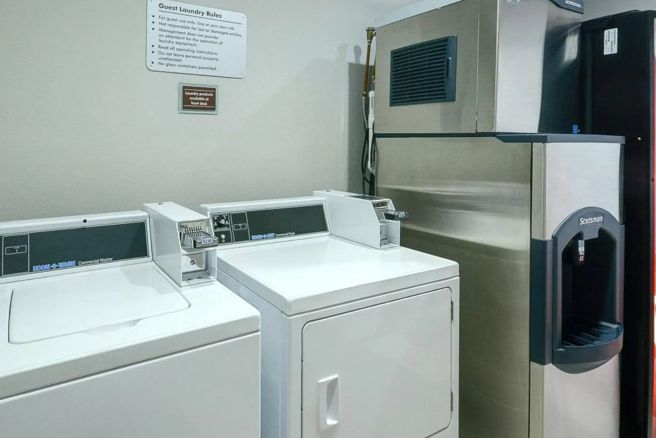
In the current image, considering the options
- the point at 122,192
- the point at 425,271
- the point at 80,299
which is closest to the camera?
the point at 80,299

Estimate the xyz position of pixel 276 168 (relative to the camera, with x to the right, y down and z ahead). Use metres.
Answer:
(-0.24, -0.24, 2.09)

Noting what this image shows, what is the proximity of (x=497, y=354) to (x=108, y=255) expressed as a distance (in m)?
1.40

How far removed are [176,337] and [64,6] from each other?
1297mm

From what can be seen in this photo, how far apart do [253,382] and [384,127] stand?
139 cm

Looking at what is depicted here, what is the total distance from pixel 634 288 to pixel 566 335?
414 mm

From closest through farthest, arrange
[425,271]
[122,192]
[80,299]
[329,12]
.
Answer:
[80,299] → [425,271] → [122,192] → [329,12]

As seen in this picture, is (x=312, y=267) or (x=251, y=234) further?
(x=251, y=234)

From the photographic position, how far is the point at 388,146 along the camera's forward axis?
2.12 m

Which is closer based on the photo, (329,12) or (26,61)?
(26,61)

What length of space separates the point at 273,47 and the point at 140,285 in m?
1.24

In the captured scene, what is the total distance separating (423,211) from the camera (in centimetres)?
197

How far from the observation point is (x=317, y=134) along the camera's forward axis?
2.21 metres

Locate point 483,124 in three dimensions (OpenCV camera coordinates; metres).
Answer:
(0.56, -0.34, 1.68)

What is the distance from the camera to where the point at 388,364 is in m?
1.36

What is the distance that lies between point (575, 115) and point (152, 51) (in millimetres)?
1776

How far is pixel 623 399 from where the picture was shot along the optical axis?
200 centimetres

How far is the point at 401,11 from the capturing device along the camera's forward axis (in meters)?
1.99

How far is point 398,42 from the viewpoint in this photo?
2001 mm

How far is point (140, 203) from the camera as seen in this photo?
69.2 inches

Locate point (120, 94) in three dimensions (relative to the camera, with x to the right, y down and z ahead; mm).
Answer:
(-785, -471, 1671)

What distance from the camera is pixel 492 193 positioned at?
167 centimetres
